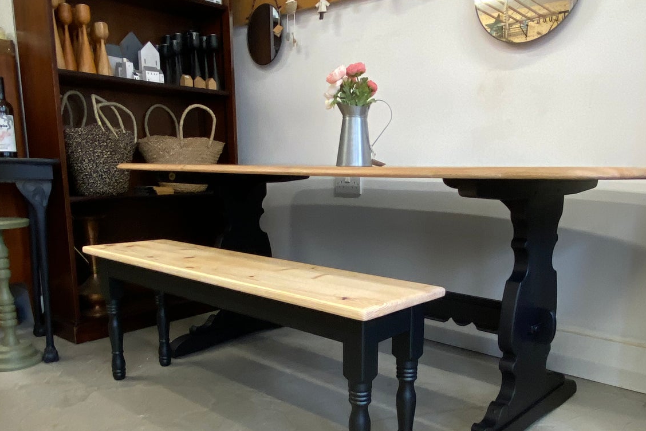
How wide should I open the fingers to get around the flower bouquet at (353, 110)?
Around 0.19 meters
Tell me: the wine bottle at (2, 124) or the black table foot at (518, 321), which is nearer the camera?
The black table foot
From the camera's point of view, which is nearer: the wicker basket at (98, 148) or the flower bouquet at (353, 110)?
The flower bouquet
